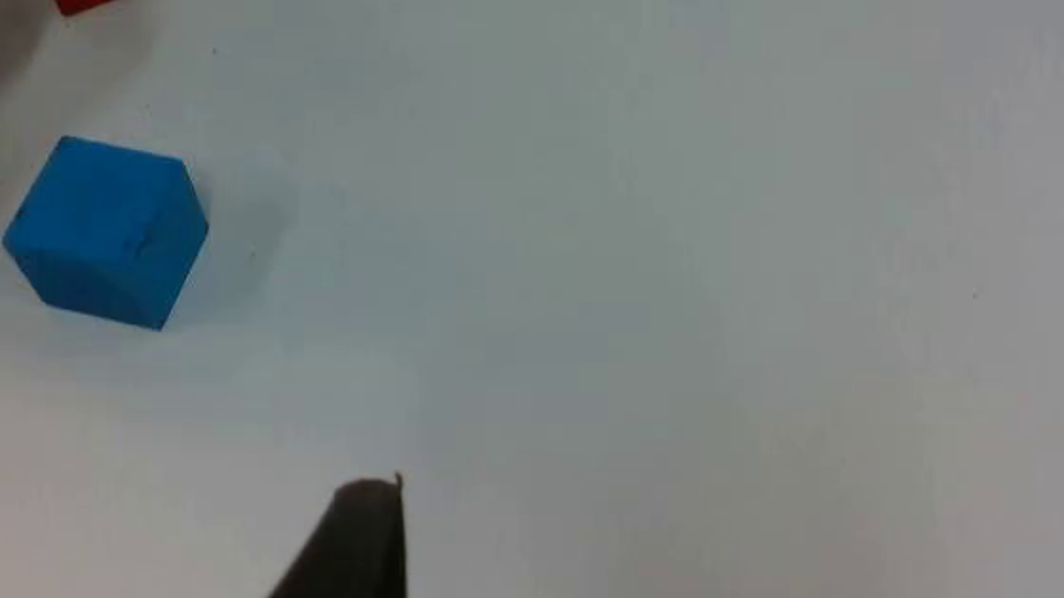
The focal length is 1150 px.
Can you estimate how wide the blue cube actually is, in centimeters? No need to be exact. 7
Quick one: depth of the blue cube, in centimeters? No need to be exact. 41
